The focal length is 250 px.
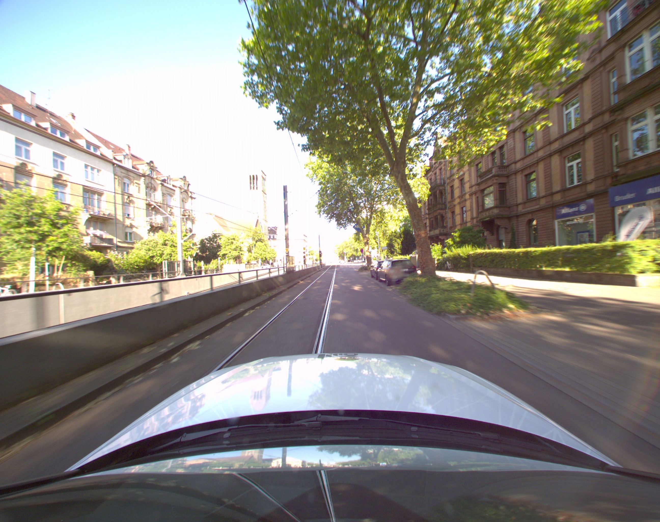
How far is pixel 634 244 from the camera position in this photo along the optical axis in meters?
8.39

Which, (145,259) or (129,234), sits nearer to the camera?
(145,259)

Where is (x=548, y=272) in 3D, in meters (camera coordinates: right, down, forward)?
(10.27, 0.61, 11.85)

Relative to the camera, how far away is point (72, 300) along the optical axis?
10.5 m

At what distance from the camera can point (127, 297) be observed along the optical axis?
13.3 m

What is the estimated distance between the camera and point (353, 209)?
117ft

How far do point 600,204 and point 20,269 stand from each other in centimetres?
4175

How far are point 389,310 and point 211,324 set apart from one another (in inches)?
184

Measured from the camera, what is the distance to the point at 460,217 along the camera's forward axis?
31876 millimetres

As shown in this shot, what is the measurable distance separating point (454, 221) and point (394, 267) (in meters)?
25.1

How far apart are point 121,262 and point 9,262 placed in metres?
8.94

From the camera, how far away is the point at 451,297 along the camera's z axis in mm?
6823

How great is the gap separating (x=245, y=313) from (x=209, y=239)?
70.6m

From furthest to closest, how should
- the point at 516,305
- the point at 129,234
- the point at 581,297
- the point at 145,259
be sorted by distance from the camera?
the point at 129,234 → the point at 145,259 → the point at 581,297 → the point at 516,305

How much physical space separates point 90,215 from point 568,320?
43.0 m

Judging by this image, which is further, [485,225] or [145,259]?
[145,259]

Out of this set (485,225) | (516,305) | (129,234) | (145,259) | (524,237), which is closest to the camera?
(516,305)

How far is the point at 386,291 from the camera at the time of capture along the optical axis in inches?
450

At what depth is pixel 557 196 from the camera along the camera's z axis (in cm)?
1807

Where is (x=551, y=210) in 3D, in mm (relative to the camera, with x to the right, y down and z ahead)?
(16208, -3606, 18452)

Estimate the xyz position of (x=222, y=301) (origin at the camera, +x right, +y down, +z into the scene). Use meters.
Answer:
(-3.31, 1.21, 7.30)

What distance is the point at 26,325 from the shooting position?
352 inches

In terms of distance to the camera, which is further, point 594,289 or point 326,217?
point 326,217
